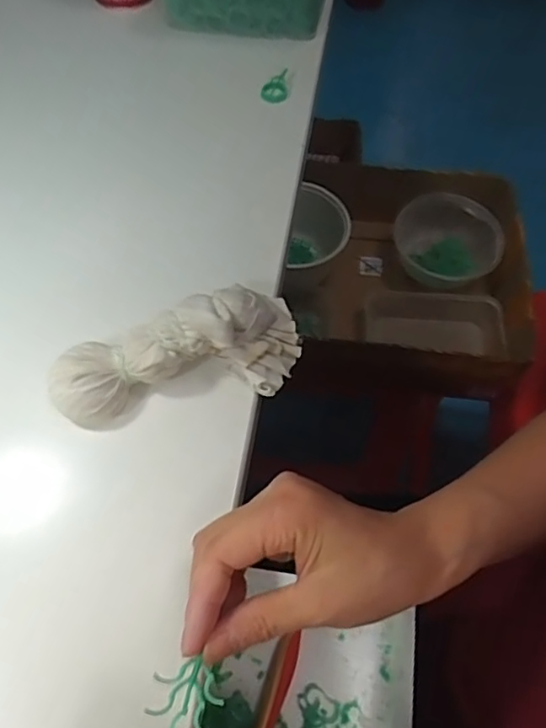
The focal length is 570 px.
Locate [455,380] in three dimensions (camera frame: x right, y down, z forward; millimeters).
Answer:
(202, 18, 634)

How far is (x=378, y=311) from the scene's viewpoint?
28.70 inches

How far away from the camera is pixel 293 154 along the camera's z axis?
64.2 cm

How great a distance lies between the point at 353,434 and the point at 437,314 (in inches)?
12.36

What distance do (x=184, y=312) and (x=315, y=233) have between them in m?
0.46

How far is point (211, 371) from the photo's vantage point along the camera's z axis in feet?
1.27

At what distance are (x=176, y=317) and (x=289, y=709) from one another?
0.27m

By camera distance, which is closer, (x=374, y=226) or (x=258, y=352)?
(x=258, y=352)

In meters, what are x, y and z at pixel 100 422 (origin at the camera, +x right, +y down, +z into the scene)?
(-0.110, 0.037, 0.365)

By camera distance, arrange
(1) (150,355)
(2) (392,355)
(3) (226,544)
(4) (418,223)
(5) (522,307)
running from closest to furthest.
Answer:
(3) (226,544) < (1) (150,355) < (2) (392,355) < (5) (522,307) < (4) (418,223)

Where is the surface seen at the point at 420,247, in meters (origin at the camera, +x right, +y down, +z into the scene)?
(0.201, -0.159, 0.779)

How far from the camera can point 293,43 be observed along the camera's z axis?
57.1 centimetres

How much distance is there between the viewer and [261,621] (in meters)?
0.25

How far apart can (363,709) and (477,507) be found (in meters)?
0.20

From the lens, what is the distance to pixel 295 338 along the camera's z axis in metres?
0.39

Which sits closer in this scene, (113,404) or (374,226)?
(113,404)

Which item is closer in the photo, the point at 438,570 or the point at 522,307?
the point at 438,570

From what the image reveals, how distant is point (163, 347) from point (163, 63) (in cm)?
39.6

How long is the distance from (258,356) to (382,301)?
0.39m

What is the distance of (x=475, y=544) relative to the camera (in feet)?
0.90

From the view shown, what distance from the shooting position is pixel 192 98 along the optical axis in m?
0.62

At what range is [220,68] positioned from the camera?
1.927 feet

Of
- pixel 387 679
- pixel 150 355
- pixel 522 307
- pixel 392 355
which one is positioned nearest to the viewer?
pixel 150 355
